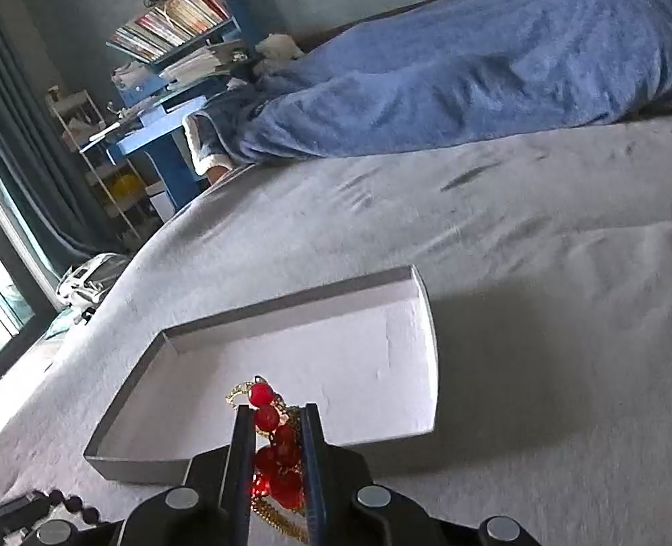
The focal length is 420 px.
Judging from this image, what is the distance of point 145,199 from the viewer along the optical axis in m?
2.21

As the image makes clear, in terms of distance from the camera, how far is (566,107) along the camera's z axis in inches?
28.39

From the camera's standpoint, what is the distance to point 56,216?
1746 millimetres

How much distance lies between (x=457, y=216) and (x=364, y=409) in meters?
0.31

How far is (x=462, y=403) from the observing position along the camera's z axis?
0.27m

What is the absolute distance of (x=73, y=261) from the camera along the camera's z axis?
1.81 metres

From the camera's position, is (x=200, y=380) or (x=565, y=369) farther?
(x=200, y=380)

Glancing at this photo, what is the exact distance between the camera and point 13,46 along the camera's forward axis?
57.94 inches

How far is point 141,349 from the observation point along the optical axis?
49.5cm

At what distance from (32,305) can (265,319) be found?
6.805ft

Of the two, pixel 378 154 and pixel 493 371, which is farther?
pixel 378 154

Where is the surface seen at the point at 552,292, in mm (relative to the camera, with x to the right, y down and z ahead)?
(194, 12, 334)

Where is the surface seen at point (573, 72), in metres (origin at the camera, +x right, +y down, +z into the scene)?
(0.509, -0.427, 0.693)

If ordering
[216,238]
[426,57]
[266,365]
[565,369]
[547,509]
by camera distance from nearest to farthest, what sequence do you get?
[547,509], [565,369], [266,365], [216,238], [426,57]

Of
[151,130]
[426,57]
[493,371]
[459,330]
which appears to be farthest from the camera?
[151,130]

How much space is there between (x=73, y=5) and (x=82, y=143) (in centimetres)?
86.6

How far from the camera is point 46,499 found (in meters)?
0.20

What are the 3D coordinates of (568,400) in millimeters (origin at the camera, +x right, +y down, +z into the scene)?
(158, 78, 236)

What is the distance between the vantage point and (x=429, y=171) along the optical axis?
0.70m

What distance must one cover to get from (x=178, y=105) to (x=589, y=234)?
1495 mm

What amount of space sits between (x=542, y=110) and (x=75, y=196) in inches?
83.77

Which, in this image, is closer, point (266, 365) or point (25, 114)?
point (266, 365)

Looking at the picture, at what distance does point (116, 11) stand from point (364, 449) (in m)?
2.34
